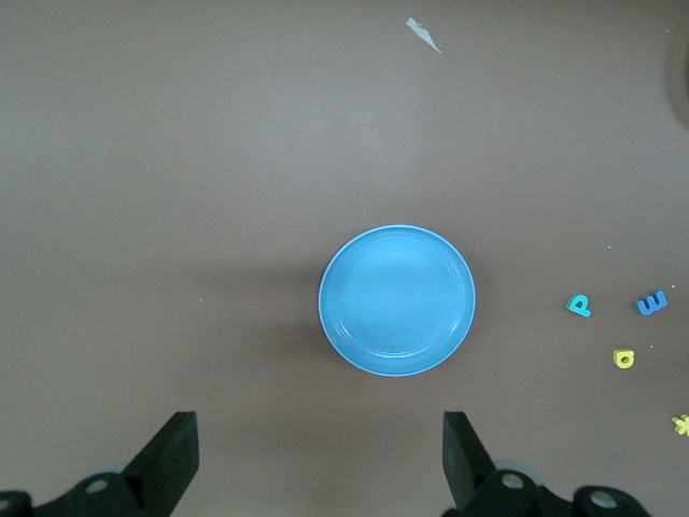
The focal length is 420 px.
### In this image, how far are the gripper's fingertips from the blue plate near (398, 293)?
a: 11 cm b: 20 cm c: 6 cm d: 38 cm
d

